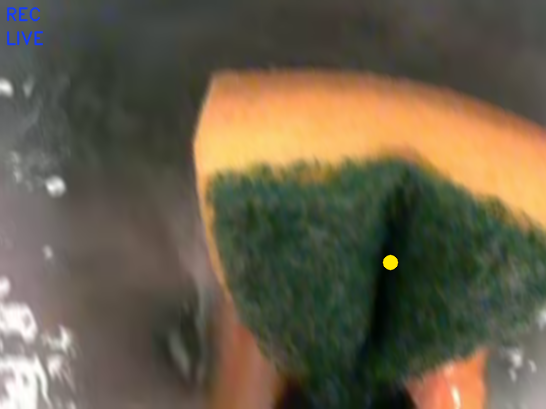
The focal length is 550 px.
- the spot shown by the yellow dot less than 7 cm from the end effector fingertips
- yes
